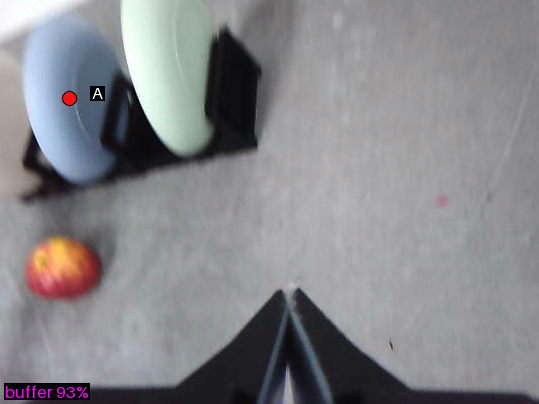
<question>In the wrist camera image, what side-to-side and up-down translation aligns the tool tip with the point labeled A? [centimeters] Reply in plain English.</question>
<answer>Centering the claw on the point labeled A means moving it 22.4 cm to the left and 1.4 cm up.</answer>
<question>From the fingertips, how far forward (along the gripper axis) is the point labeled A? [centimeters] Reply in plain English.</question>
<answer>The point labeled A lies ahead of the gripper tips, along the gripper axis, by 36.0 cm.</answer>
